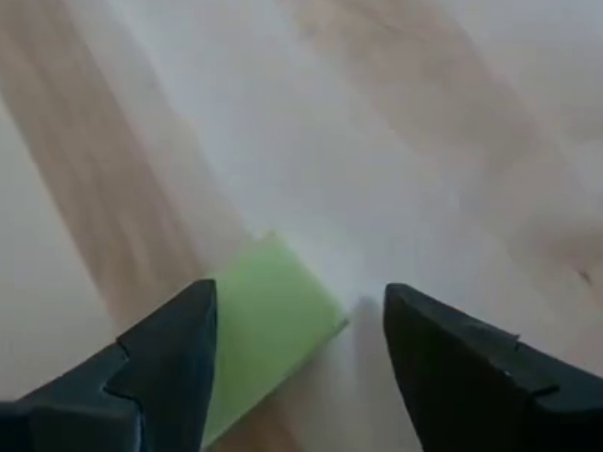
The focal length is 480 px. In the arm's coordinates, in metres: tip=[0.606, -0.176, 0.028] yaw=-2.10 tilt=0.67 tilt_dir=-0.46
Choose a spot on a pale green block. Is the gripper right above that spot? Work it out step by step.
Pale green block: pixel (270, 326)
Going straight down, the gripper lands at: (303, 300)
Error right in the image ≈ -0.007 m
Error up in the image ≈ -0.005 m
Image right, in the arm's axes = (cos(yaw), sin(yaw)) = (cos(-2.10), sin(-2.10)) = (-0.505, -0.863)
Image up, in the arm's axes = (-sin(yaw), cos(yaw)) = (0.863, -0.505)
Move = error right × image right + error up × image up = -0.007 × (-0.505, -0.863) + (-0.005) × (0.863, -0.505) = (-0.001, 0.009) m
New position = tip + move = (0.606, -0.176) + (-0.001, 0.009) = (0.605, -0.167) m
Length of the move = √((-0.001)² + 0.009²) = 0.009 m
Lined up (within 0.02 m)? 0.009 < 0.02, so yes
